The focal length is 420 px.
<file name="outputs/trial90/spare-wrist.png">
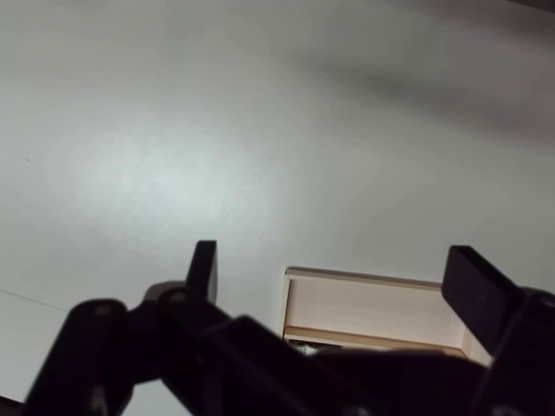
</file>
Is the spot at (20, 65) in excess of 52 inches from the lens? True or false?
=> False
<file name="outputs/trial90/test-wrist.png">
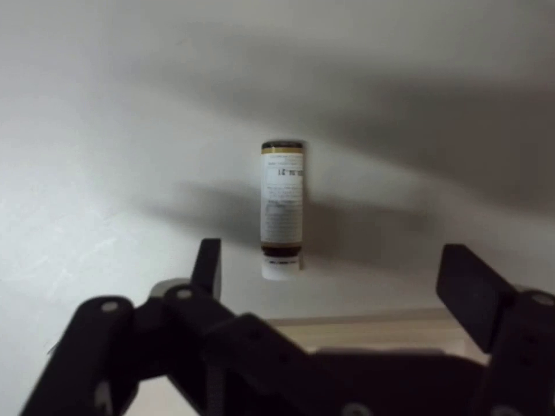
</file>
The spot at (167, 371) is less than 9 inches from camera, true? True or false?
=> True
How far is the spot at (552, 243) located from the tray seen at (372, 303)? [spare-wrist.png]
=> My estimate is 9.4 inches.
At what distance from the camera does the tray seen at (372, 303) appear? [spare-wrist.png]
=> About 23.1 inches.
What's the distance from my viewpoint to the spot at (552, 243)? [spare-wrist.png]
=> Looks like 22.2 inches.
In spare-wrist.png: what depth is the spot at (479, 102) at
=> Looks like 21.2 inches.
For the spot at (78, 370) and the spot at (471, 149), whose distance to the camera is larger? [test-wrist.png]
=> The spot at (471, 149) is the more distant one.
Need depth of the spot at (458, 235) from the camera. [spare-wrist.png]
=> The depth is 22.4 inches.
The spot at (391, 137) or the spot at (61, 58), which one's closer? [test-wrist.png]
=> Going with the spot at (61, 58).
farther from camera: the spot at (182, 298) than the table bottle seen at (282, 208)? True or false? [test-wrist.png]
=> False
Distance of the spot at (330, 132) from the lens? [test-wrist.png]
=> Somewhere near 10.1 inches.
